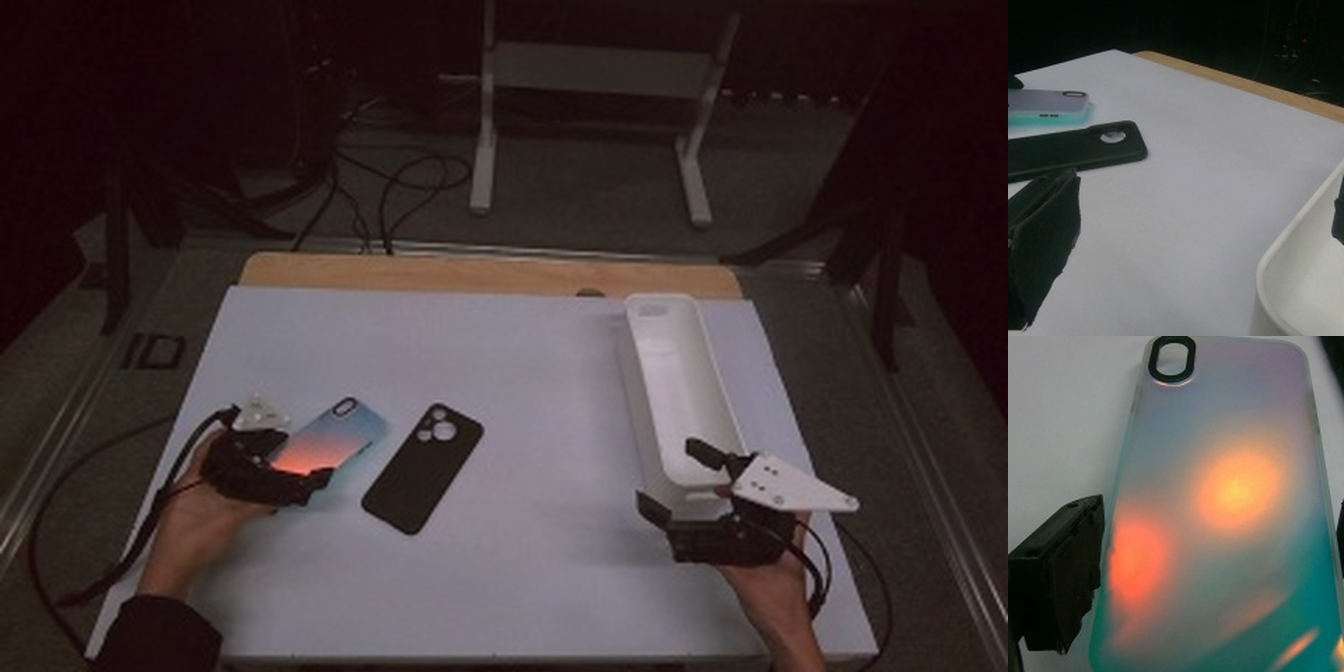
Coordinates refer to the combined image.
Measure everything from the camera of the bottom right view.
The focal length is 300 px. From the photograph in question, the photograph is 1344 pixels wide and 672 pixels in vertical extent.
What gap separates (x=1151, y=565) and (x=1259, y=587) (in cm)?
2.9

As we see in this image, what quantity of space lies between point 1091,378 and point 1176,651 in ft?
0.441

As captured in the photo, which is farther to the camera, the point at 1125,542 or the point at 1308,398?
the point at 1308,398

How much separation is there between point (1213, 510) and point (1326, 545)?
0.033m

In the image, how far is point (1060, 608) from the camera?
0.068 m

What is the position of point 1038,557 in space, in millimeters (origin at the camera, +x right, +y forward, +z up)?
(-28, 63, -11)

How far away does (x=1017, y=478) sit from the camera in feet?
0.434

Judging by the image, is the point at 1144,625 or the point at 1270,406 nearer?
the point at 1144,625

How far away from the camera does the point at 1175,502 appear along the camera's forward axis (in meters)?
0.090

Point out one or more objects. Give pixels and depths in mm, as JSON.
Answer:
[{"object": "iridescent glossy phone case", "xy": [1221, 510], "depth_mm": 89}]

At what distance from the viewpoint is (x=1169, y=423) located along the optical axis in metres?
0.104

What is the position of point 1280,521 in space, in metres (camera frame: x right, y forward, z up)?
(0.031, 0.087, -0.005)

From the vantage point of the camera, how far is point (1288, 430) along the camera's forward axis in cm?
10.4

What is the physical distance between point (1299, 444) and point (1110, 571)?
0.073 metres

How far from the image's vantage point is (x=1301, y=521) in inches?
3.42

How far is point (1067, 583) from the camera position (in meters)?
0.070

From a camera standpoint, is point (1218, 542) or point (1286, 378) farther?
point (1286, 378)

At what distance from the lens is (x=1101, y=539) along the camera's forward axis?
8.7 cm
